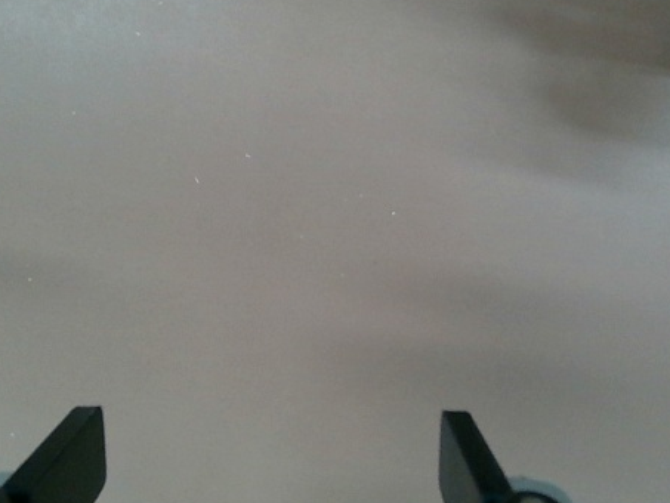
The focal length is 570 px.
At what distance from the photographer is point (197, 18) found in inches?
19.98

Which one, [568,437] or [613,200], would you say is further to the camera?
[568,437]

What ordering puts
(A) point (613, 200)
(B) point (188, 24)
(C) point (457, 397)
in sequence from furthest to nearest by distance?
(C) point (457, 397) > (A) point (613, 200) > (B) point (188, 24)

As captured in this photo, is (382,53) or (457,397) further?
(457,397)

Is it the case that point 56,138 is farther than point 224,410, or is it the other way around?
point 224,410

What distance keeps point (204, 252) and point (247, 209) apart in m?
0.060

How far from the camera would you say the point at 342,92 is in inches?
20.89

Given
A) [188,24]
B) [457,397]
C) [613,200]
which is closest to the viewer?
[188,24]

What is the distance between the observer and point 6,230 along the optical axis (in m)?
0.542

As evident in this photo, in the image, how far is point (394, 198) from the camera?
55.7 centimetres

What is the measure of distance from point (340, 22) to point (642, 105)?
0.988 feet

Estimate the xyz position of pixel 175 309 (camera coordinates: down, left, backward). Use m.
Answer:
(0.058, 0.160, -0.571)

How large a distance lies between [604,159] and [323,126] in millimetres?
276

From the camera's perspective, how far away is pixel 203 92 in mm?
523

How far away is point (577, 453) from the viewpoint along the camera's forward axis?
24.95 inches

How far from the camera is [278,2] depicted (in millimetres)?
508

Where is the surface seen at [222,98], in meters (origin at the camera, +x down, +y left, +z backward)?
(-0.144, 0.106, -0.526)

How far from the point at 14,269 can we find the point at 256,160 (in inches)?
10.37

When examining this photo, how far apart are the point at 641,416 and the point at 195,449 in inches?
18.65

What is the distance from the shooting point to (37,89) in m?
0.513

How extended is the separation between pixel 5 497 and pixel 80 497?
1.00 inches

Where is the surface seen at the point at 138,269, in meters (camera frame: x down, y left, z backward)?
(0.018, 0.194, -0.559)

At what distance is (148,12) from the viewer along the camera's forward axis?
50.4 centimetres
